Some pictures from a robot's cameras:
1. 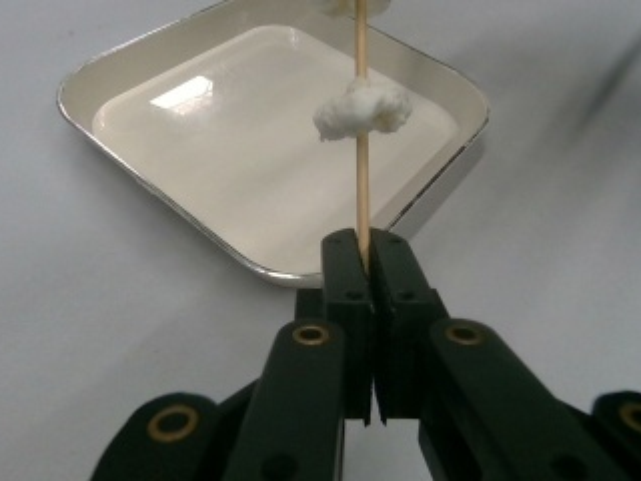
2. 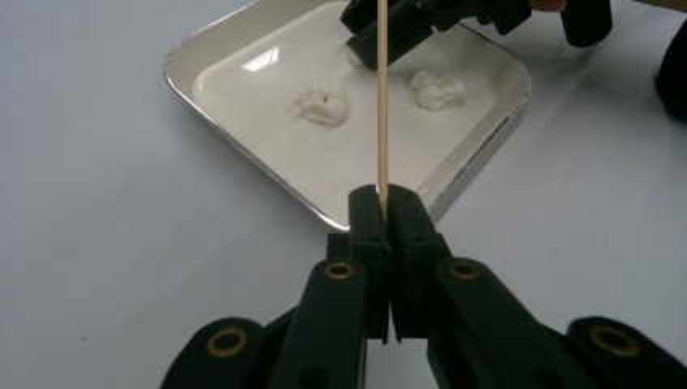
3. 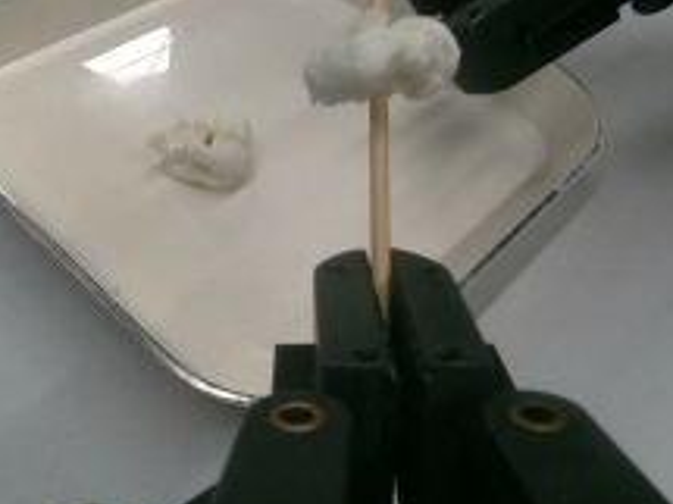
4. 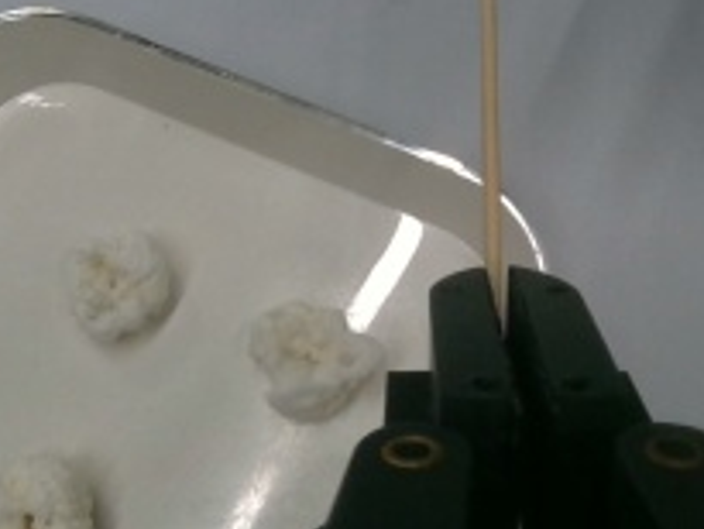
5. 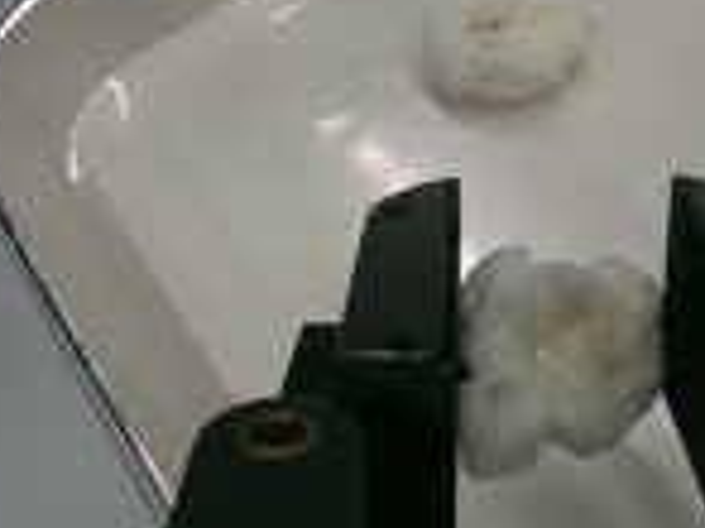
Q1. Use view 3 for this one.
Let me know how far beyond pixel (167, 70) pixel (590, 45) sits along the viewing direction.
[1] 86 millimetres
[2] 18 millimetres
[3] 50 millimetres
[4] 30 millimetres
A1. [3] 50 millimetres

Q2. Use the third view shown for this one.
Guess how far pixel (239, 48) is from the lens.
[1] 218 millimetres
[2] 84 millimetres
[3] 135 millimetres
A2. [1] 218 millimetres

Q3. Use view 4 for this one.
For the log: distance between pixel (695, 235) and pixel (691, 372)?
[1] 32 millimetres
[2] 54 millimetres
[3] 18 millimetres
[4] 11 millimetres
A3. [1] 32 millimetres

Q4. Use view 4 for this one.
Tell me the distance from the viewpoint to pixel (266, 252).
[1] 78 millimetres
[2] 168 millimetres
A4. [2] 168 millimetres

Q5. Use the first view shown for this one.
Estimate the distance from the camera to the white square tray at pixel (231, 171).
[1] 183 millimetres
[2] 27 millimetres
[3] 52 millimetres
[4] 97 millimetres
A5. [1] 183 millimetres

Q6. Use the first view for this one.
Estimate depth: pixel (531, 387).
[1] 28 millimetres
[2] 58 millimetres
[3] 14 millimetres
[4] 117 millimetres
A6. [2] 58 millimetres

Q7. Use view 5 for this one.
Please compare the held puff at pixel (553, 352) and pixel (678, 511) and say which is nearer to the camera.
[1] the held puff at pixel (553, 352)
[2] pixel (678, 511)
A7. [1] the held puff at pixel (553, 352)

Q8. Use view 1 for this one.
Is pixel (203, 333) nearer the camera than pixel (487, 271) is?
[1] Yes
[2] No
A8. [1] Yes

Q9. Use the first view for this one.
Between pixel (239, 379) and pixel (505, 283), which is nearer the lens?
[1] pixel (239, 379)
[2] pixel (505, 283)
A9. [1] pixel (239, 379)

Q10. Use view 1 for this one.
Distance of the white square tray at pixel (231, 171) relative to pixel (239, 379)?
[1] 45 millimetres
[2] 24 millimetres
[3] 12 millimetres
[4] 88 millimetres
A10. [4] 88 millimetres

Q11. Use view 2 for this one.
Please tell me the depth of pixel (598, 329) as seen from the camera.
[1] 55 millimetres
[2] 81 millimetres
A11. [1] 55 millimetres

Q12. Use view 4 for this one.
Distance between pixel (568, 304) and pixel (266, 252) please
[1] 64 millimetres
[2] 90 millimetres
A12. [2] 90 millimetres

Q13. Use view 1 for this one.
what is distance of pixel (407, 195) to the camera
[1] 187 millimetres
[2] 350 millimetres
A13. [1] 187 millimetres

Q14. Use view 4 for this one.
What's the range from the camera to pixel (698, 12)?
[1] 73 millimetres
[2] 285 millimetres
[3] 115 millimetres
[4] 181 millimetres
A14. [4] 181 millimetres

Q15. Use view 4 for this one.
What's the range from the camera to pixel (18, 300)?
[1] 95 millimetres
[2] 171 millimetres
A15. [2] 171 millimetres

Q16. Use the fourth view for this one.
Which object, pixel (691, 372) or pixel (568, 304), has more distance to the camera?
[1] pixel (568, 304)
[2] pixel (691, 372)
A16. [2] pixel (691, 372)

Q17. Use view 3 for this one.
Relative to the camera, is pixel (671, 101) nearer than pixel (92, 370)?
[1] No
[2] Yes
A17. [1] No

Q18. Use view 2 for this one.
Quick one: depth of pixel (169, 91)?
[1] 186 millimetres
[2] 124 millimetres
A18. [1] 186 millimetres

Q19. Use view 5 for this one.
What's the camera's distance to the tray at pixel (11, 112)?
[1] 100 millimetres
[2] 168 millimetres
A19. [2] 168 millimetres

